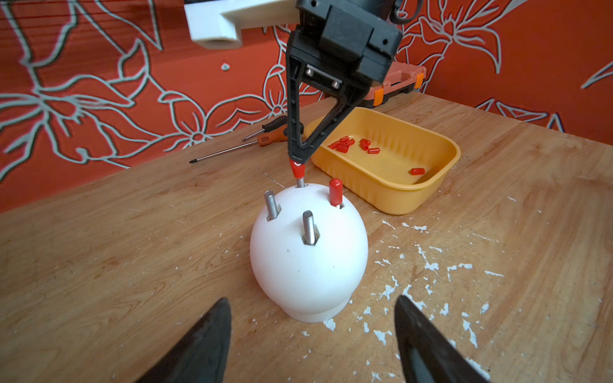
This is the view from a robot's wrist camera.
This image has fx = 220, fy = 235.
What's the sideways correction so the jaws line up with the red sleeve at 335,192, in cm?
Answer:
About 2.2 cm to the right.
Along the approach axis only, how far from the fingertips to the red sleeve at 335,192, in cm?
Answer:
The red sleeve at 335,192: 10.5 cm.
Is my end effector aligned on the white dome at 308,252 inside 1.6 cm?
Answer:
no
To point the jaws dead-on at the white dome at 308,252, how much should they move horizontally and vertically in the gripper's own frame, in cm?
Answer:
It's 0.2 cm to the left and 3.6 cm down in the gripper's frame.
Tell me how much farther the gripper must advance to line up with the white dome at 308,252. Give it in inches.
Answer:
The white dome at 308,252 is 2.7 in ahead.
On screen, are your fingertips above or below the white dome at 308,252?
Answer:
In the photo, the fingertips are below the white dome at 308,252.
